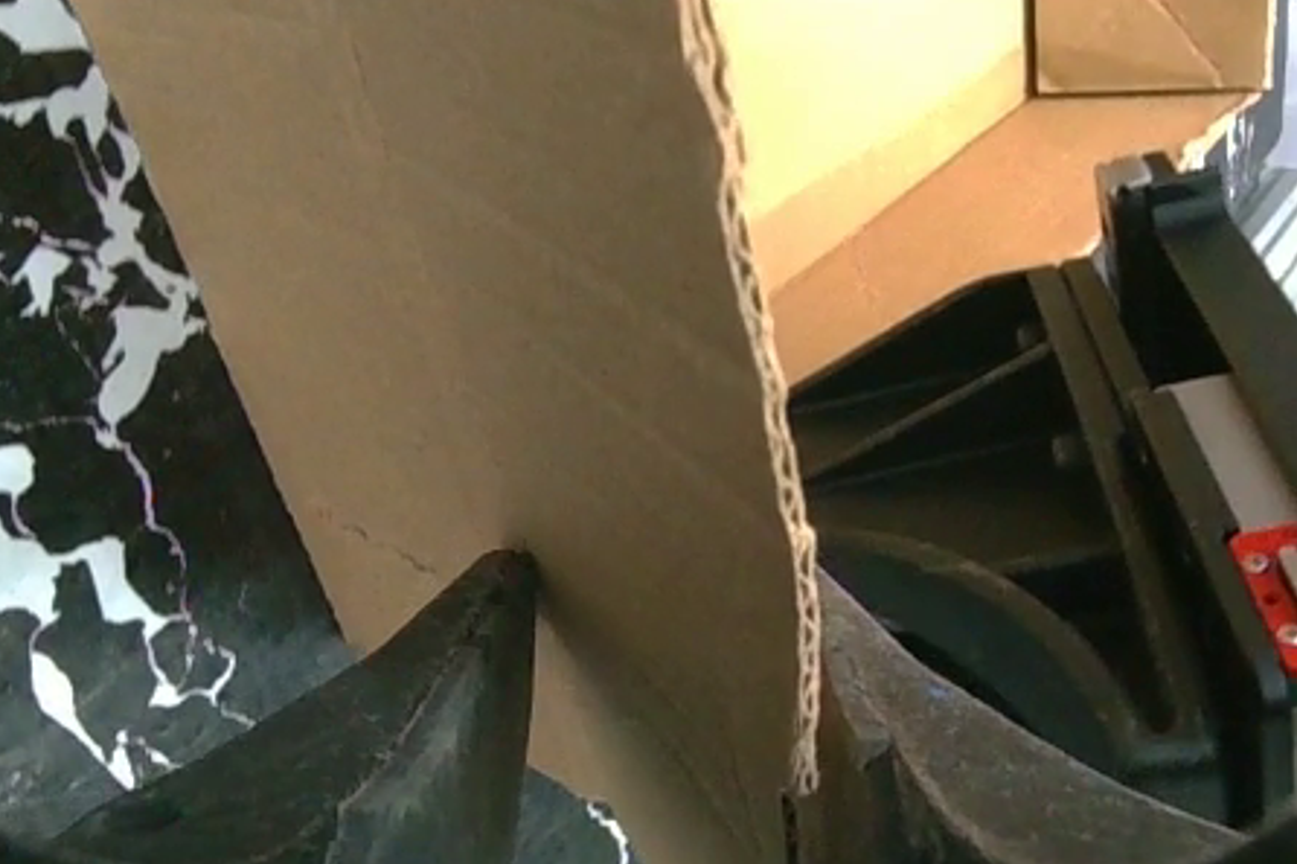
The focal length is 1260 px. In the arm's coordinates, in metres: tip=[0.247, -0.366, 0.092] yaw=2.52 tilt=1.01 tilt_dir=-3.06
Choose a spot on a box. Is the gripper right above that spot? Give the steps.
Box: at (644, 36)
Where the gripper would land: (315, 469)
Offset right in the picture: about -0.041 m (measured in the arm's xy plane; from this camera angle, the point appears right of the landing spot)
Offset up in the picture: about 0.062 m
Picture right, in the arm's axes = (cos(yaw), sin(yaw)) = (cos(2.52), sin(2.52)) = (-0.813, 0.582)
Picture up, in the arm's axes = (-sin(yaw), cos(yaw)) = (-0.582, -0.813)
Move = offset right * picture right + offset up * picture up = -0.041 * (-0.813, 0.582) + 0.062 * (-0.582, -0.813) = (-0.003, -0.074) m
Target = tip + move = (0.247, -0.366) + (-0.003, -0.074) = (0.244, -0.440) m
Length of the move = sqrt((-0.003)^2 + (-0.074)^2) = 0.074 m
Lined up (within 0.02 m)? 0.074 >= 0.02, so no
